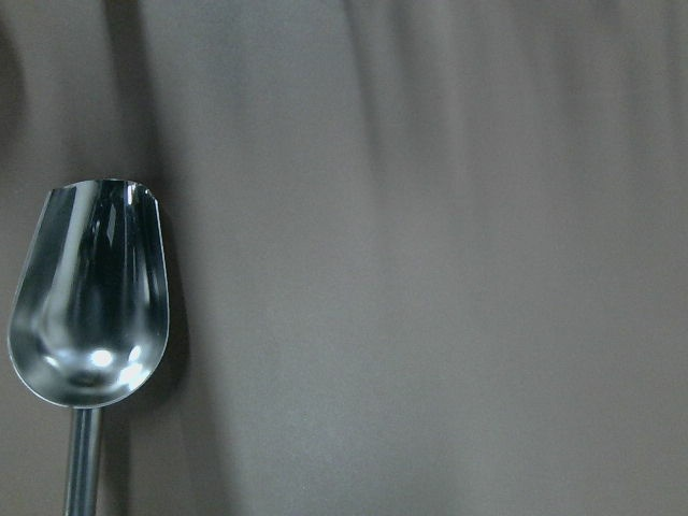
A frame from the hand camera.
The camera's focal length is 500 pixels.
I'd like to know the distance between the steel scoop @ (92, 290) and the spot at pixel (406, 87). (in inches) Answer in JSON.
Answer:
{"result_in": 10.1}
The spot at pixel (16, 23) is how far from the camera in inches? Answer in JSON.
Answer:
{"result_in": 13.1}
For this image, determine the depth of the spot at pixel (28, 178). (in inches) Answer in JSON.
Answer:
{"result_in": 13.4}
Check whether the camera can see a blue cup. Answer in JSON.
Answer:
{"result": false}
